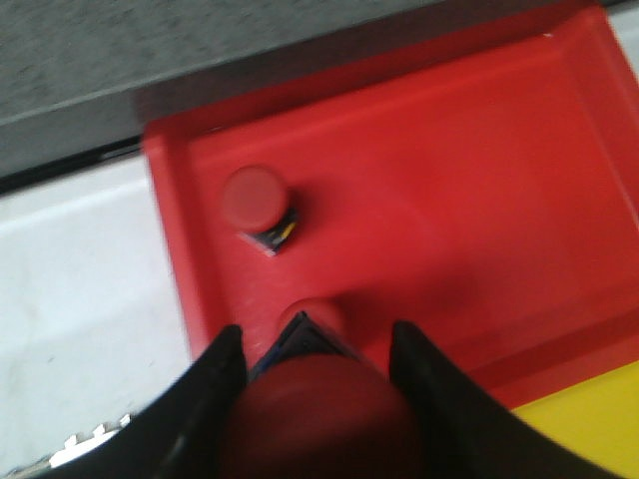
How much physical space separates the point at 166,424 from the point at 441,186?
0.991ft

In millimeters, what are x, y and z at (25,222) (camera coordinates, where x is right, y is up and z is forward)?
(-203, 4, 347)

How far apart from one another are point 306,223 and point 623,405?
0.236m

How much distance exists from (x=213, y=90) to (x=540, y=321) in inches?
10.08

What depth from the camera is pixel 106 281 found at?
33.6 centimetres

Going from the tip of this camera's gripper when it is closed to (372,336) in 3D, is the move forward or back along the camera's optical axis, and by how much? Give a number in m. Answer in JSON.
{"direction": "forward", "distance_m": 0.208}

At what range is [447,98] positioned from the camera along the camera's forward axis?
1.195ft

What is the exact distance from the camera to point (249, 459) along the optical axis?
82 mm

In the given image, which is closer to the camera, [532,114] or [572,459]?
[572,459]

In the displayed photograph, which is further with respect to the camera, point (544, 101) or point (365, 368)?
point (544, 101)

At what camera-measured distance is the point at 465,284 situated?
13.10 inches

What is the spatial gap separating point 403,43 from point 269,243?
0.502ft

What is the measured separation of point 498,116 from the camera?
14.22 inches

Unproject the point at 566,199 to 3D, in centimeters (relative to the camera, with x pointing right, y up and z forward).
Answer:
(17.5, 2.0, 34.7)

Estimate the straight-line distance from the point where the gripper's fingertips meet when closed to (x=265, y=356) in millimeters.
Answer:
15

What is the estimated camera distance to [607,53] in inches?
13.42

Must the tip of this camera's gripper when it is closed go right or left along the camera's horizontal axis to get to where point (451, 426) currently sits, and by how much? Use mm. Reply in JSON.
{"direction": "right", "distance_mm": 17}

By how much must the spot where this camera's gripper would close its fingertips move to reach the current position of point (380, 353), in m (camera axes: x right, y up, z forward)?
(0.039, -0.050, 0.205)

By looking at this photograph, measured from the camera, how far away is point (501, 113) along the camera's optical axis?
0.362 meters

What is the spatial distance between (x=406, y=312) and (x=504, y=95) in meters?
0.177

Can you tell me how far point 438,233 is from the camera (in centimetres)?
34.1

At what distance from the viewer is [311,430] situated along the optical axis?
8.1 cm

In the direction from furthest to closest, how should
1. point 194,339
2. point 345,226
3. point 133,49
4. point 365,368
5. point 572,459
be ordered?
point 345,226, point 194,339, point 133,49, point 365,368, point 572,459

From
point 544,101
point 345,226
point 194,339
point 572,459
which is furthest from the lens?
point 544,101

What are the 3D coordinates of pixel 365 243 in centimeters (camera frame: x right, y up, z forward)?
(3.4, -1.1, 33.8)

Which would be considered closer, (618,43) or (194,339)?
(194,339)
